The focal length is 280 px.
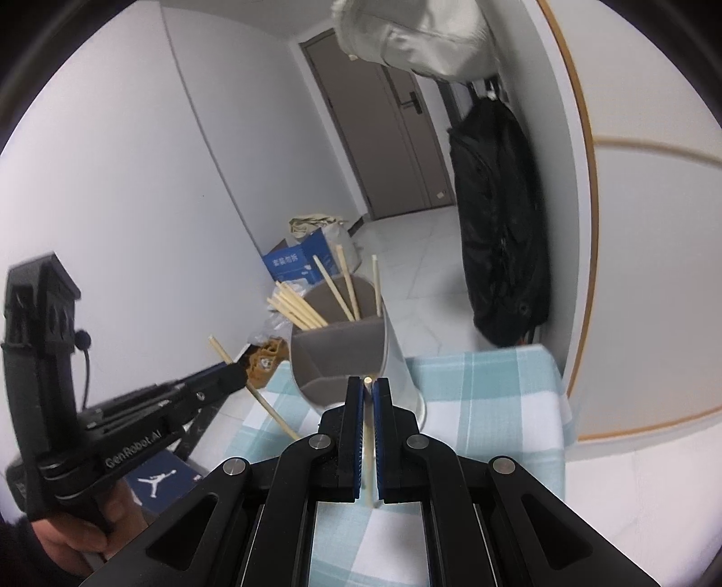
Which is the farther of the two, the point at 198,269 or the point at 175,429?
the point at 198,269

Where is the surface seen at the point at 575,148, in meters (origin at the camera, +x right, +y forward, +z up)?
(0.189, 0.169, 0.151)

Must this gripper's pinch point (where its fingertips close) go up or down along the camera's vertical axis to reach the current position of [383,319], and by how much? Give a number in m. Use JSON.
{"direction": "up", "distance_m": 0.031}

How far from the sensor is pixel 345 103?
198.3 centimetres

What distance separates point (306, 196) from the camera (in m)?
1.879

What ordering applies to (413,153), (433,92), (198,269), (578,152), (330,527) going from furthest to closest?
(413,153) → (433,92) → (198,269) → (330,527) → (578,152)

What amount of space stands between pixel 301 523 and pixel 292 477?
0.051 feet

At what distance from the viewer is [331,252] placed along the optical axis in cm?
162.5

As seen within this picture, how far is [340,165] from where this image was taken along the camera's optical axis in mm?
2351

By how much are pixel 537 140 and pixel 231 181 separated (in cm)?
147.6

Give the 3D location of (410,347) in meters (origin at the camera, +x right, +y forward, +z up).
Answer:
(0.157, 1.058, -0.132)

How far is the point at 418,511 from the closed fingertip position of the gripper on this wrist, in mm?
191

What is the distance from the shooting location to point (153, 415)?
9.0 cm

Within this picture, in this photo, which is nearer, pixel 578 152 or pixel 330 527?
pixel 578 152

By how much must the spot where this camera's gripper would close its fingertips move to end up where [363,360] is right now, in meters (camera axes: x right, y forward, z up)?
(-0.007, 0.158, -0.012)

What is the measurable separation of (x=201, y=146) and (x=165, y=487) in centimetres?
154.1

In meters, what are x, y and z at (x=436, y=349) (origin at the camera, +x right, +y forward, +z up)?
(0.247, 1.004, -0.132)

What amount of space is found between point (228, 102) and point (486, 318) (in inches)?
71.53

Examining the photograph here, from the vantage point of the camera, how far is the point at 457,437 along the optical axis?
10.97 inches

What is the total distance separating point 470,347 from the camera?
94.2 centimetres

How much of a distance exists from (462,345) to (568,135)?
860mm

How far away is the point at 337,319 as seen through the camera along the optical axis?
0.304 metres

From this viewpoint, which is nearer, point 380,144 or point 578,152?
point 578,152

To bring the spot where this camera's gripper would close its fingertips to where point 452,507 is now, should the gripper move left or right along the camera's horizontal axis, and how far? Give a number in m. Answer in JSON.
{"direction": "right", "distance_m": 0.019}

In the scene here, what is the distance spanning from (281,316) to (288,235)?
1.999ft

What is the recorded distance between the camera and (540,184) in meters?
0.349

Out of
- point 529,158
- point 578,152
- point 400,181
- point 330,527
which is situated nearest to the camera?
point 578,152
